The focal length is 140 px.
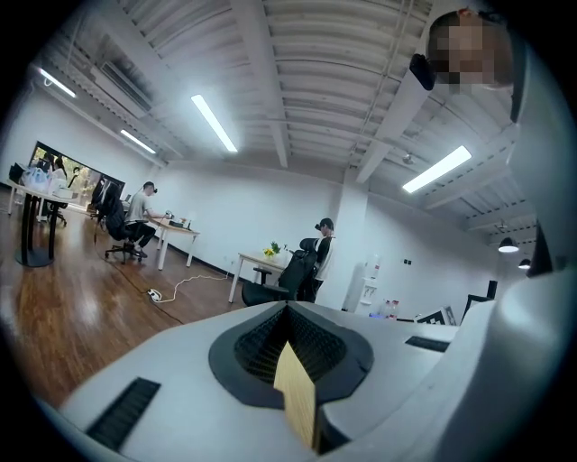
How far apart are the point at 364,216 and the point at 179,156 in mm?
4979

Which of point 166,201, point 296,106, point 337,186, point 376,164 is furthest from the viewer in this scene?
point 166,201

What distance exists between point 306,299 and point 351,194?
1.983 meters

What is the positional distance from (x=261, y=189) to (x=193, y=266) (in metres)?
2.121

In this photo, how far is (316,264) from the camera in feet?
5.018

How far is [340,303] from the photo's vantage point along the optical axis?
2193 mm

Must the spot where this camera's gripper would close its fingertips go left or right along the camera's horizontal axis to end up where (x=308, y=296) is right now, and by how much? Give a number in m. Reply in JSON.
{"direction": "right", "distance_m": 0.251}

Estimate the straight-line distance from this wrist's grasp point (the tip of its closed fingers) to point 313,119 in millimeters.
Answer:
2324

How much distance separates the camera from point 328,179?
8.375 ft

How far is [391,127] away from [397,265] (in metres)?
2.439

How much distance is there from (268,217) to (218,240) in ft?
3.980

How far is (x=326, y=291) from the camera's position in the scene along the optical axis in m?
2.241

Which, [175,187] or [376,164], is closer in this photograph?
[376,164]

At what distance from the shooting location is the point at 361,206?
232.5cm

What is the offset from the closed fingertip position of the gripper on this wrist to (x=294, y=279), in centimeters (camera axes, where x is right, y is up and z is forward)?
(6.8, -43.8, 123.3)

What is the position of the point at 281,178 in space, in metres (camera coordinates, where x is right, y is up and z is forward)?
(-0.107, 1.104, 2.732)

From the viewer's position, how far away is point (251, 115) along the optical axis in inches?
70.55

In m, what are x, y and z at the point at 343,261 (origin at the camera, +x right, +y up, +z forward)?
(1.004, -0.531, 2.270)

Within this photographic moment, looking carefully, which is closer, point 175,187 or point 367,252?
point 367,252

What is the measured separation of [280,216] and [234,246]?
44.95 inches

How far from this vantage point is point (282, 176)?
2734 mm

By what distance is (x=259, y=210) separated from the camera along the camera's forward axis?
2.718m

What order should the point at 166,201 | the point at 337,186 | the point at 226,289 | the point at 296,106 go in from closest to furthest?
the point at 296,106
the point at 226,289
the point at 337,186
the point at 166,201

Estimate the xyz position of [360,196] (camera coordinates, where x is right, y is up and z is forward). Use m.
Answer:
(1.379, 0.657, 2.348)

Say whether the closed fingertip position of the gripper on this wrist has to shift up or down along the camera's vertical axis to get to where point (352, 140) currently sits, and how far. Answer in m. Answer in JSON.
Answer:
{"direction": "up", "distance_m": 1.485}

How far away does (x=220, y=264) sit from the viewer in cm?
272.1
